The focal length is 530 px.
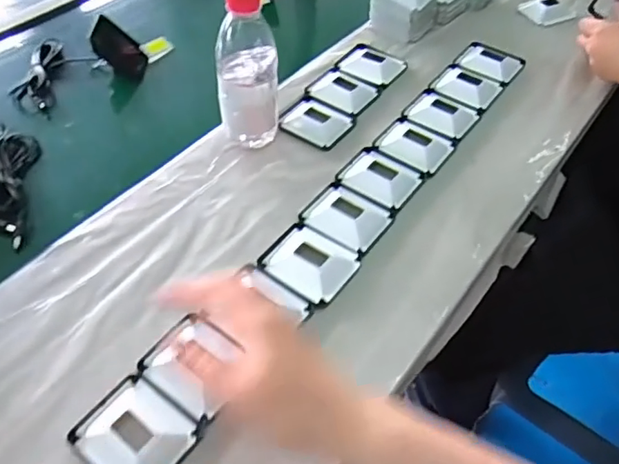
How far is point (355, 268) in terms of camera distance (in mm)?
496

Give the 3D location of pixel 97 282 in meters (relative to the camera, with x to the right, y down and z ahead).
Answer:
(-0.197, 0.047, 0.496)

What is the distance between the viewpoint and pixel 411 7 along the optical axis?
0.715 m

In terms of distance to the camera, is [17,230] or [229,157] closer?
[17,230]

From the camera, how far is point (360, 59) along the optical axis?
0.703m

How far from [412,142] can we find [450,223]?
0.358ft

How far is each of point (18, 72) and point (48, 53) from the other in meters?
0.053

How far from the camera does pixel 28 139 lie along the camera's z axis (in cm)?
63.2

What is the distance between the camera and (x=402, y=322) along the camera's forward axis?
18.08 inches

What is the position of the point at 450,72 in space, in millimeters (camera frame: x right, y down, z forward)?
(182, -206, 691)

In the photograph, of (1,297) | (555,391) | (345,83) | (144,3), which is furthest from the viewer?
(555,391)

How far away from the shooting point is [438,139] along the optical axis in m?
0.609

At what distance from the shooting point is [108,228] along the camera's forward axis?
534mm

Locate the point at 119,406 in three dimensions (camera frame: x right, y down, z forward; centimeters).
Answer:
(-14.4, 13.2, 40.3)

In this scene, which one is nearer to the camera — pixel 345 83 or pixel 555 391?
pixel 345 83

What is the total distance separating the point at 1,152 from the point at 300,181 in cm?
34.5

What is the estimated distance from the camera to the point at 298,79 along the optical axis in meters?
0.705

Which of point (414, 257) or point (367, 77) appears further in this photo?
point (367, 77)

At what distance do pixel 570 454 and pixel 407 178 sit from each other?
0.785m

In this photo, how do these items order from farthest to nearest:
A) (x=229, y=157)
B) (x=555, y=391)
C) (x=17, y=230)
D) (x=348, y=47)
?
1. (x=555, y=391)
2. (x=348, y=47)
3. (x=229, y=157)
4. (x=17, y=230)

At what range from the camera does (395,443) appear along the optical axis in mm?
283

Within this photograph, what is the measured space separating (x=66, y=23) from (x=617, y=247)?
852mm

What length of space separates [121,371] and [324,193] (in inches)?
10.25
